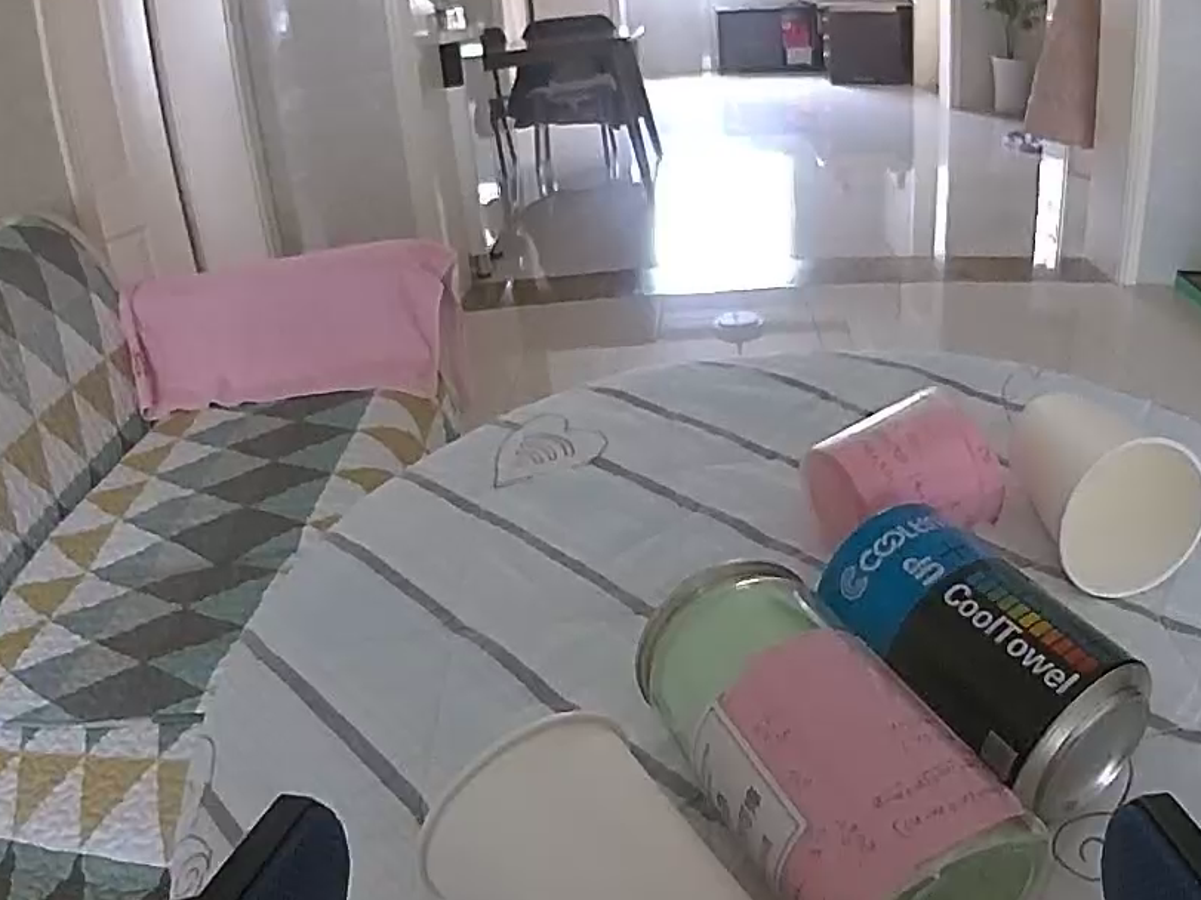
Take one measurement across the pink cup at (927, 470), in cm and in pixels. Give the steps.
Real size ≈ 8.0 cm
Edge pixels: (819, 524), (986, 441)
Size in pixels = √((986 - 819)² + (524 - 441)²) = 186 px
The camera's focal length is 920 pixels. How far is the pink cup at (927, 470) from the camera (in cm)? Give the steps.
Distance = focal length · real size / size in pixels = 920 · 8.0 / 186 = 39.6 cm
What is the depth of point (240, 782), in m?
0.30
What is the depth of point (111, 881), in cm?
64.1
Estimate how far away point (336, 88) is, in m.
2.23
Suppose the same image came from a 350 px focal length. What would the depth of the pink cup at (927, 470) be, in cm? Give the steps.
Distance = focal length · real size / size in pixels = 350 · 8.0 / 186 = 15.1 cm
